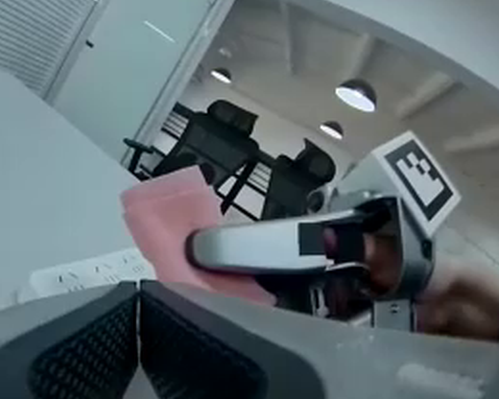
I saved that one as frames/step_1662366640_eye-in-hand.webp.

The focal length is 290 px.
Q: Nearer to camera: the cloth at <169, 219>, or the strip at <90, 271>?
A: cloth
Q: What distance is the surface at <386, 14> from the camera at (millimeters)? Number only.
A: 1878
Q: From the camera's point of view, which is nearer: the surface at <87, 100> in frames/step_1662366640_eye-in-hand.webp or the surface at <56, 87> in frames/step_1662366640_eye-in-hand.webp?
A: surface at <56, 87> in frames/step_1662366640_eye-in-hand.webp
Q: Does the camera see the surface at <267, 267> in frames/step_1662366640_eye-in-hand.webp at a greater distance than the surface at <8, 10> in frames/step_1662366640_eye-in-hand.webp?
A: no
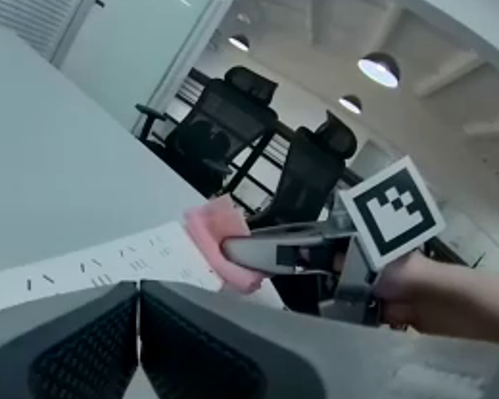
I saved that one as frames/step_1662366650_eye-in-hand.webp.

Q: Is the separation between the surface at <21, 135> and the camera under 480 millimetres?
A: yes
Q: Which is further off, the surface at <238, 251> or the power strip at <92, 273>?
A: surface at <238, 251>
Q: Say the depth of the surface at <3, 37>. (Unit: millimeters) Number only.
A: 501
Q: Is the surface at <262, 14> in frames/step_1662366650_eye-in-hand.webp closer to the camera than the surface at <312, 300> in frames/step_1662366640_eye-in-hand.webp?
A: no
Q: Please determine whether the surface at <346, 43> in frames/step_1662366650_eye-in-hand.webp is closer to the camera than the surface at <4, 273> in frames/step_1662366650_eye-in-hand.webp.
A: no
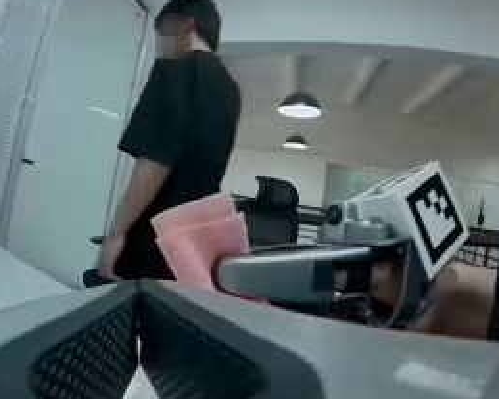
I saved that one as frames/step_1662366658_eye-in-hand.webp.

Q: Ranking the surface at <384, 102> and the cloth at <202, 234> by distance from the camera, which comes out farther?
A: surface at <384, 102>
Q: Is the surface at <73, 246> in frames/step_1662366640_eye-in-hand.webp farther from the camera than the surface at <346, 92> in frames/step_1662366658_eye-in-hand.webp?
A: no
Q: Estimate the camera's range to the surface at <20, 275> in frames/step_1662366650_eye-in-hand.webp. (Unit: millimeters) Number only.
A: 130
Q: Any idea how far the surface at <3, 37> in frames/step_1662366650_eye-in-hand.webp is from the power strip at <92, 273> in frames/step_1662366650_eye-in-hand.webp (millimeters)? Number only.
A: 791
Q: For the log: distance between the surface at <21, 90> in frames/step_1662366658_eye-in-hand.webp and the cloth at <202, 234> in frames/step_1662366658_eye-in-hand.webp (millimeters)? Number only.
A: 1318
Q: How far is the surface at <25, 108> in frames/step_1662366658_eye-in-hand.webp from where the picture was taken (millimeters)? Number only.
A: 997
